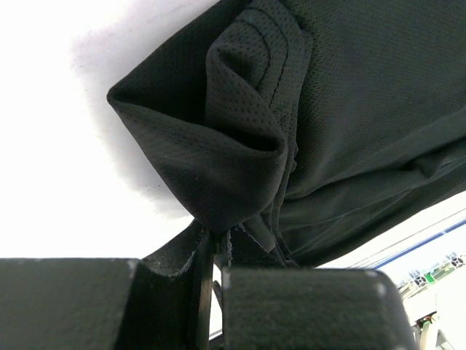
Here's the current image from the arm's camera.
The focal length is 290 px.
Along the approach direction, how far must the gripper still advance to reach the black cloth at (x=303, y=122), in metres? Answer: 0.013
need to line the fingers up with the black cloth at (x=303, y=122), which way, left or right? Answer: right
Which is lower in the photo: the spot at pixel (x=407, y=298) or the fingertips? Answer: the spot at pixel (x=407, y=298)
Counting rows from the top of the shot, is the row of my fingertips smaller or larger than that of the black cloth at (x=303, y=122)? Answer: larger
